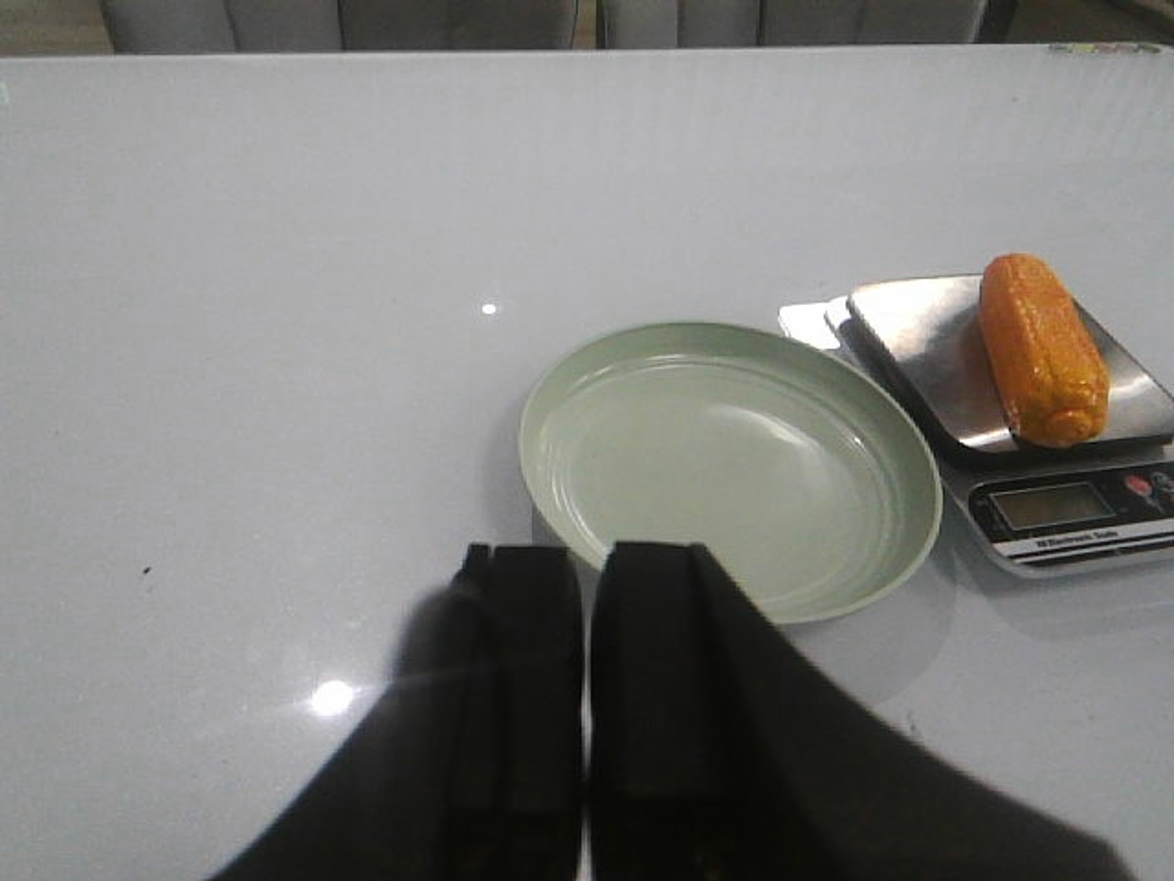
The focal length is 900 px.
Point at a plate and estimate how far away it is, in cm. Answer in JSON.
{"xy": [730, 439], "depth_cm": 45.8}
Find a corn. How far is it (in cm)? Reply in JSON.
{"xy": [1050, 368], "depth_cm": 41.0}
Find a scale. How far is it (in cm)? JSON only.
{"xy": [1090, 505], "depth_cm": 42.1}
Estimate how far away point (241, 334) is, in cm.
50.0
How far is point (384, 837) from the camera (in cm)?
6.6
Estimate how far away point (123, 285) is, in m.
0.526
